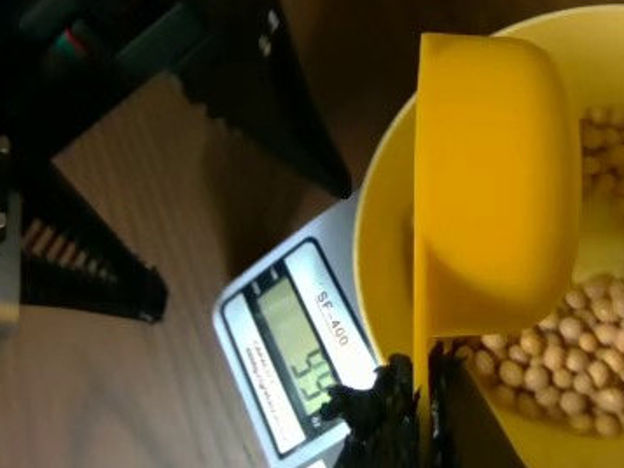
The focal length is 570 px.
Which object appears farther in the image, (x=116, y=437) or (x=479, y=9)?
(x=116, y=437)

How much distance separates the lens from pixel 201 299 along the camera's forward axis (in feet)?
0.895

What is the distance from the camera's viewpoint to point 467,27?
0.238 metres

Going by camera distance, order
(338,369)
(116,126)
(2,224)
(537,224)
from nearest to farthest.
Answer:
(537,224) < (2,224) < (338,369) < (116,126)

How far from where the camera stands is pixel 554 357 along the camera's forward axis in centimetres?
14.9

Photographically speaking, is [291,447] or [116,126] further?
[116,126]

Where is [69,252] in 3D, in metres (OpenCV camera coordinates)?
(-0.089, 0.006, 0.231)

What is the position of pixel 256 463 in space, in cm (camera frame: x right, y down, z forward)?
(-2.1, 9.4, 24.3)

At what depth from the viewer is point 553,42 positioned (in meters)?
0.140

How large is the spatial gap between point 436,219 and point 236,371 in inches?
6.58

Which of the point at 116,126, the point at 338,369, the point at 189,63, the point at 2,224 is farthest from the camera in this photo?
the point at 116,126

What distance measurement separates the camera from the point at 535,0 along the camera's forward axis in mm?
226

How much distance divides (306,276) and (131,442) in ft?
0.395

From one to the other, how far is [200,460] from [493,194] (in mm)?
211

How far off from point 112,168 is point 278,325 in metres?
0.143

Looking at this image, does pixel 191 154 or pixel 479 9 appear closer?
pixel 479 9

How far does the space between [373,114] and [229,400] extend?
0.139 meters

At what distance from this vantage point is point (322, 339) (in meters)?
0.218

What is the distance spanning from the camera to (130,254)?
242 mm

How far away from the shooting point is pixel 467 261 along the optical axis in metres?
0.090

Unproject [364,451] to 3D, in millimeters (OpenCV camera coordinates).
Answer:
(7, 26, 70)

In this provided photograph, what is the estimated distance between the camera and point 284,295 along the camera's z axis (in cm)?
23.0

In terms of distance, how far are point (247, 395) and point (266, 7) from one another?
0.147 metres
